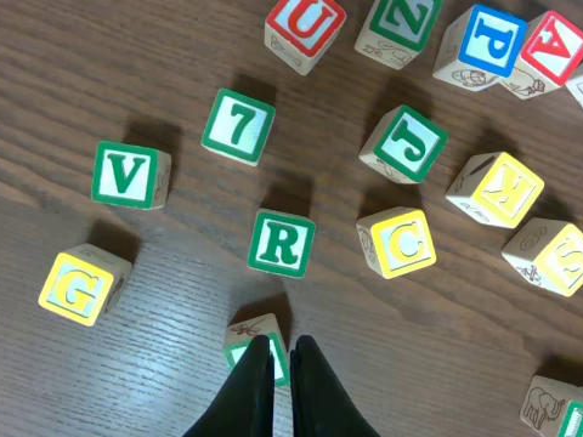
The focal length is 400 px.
(1) Cutting the photo along a vertical line between the yellow block located at column 401, row 232 and the green-framed cube located at column 242, row 117, which half, left or right, would the yellow block located at column 401, row 232 end up in?
Solution: right
(2) Between saying the green-topped cube located at column 406, row 141 is on the photo's right and saying it is on the photo's left, which is the mistake, the first or the second?
Solution: the second
(3) Ranked by vertical place in the image, with rank 1 nearest the top edge, which of the yellow block located at column 401, row 232 or the small green-faced wooden cube located at column 247, row 327 has the lower-numbered rank?
Solution: the yellow block
(4) Viewed from the camera, which direction does the yellow block located at column 401, row 232 move if it trades places with the green-framed cube located at column 242, row 117: left or right?
Solution: left
(5) After flipping this image so left swaps with right, is the green-topped cube located at column 406, row 141 on the right or left?
Solution: left
